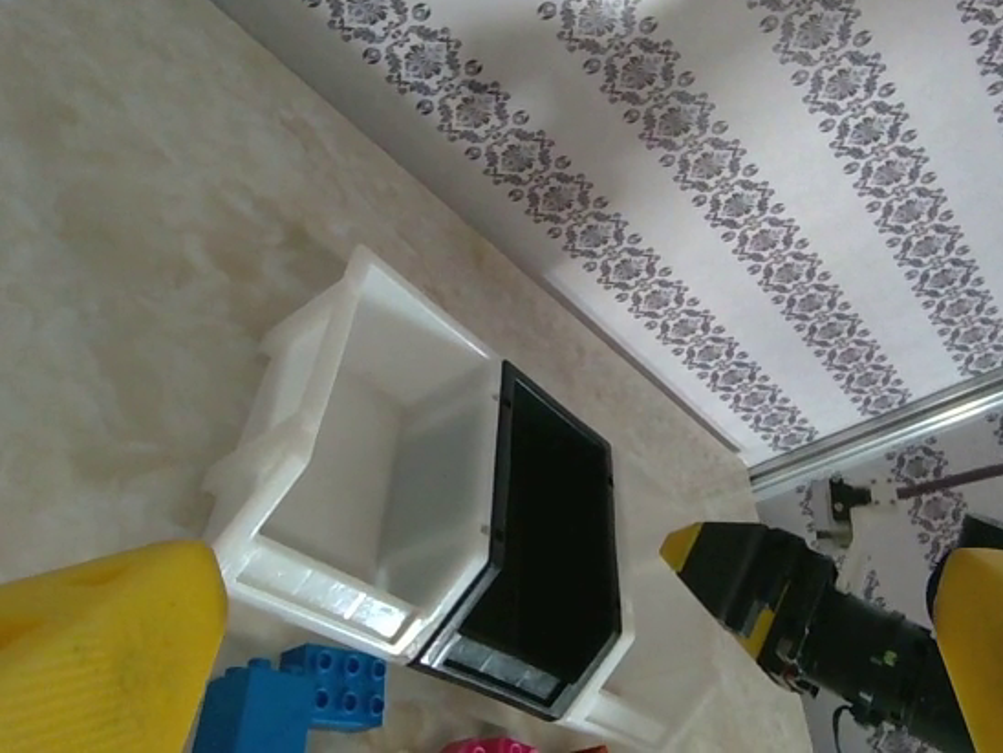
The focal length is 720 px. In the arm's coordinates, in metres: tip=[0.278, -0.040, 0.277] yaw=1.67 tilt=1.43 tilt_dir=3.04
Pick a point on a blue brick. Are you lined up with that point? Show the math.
Blue brick: pixel (258, 708)
Going straight down, the gripper lands: left of the picture
Offset right in the picture ≈ 0.099 m
Offset up in the picture ≈ 0.069 m
Picture right, in the arm's axes = (cos(yaw), sin(yaw)) = (cos(1.67), sin(1.67)) = (-0.099, 0.995)
Picture up, in the arm's axes = (-sin(yaw), cos(yaw)) = (-0.995, -0.099)
Move = offset right × picture right + offset up × picture up = 0.099 × (-0.099, 0.995) + 0.069 × (-0.995, -0.099) = (-0.078, 0.092) m
Target = tip + move = (0.278, -0.040) + (-0.078, 0.092) = (0.200, 0.052) m
Distance to move = √((-0.078)² + 0.092²) = 0.121 m
Lined up (within 0.02 m)? 0.121 ≥ 0.02, so no
